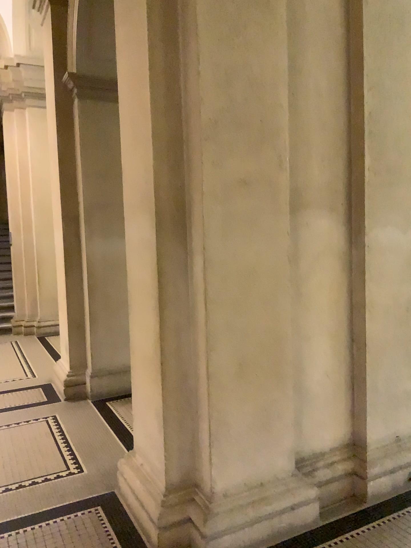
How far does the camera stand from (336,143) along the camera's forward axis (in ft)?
8.96

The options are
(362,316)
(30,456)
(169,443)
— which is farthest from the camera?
(30,456)

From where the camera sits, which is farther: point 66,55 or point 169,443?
point 66,55

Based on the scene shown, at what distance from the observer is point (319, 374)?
2.75 metres

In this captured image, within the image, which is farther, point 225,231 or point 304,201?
point 304,201

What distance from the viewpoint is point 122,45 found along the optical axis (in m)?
2.33

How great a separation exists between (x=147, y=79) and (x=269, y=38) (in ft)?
2.23

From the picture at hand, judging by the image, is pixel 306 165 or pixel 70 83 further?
pixel 70 83

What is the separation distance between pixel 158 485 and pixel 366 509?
1.24m

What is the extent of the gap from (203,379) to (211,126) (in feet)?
4.12

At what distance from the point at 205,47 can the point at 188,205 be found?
76 centimetres

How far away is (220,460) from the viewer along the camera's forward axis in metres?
2.37

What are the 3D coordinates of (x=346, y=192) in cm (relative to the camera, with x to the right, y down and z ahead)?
(87, -46, 278)

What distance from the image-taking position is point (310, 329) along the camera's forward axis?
8.86ft

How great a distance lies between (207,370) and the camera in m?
2.29

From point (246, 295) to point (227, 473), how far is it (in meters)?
0.94

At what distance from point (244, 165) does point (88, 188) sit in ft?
8.74

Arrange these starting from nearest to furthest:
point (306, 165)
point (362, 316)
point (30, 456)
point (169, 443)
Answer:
point (169, 443) → point (306, 165) → point (362, 316) → point (30, 456)

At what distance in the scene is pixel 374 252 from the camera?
2762 mm

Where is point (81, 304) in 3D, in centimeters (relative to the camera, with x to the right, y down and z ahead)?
(-127, 37, 470)

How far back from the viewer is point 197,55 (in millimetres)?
2207

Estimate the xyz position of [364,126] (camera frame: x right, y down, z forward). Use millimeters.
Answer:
(958, -852, 2740)

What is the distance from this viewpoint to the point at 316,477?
2.66 m
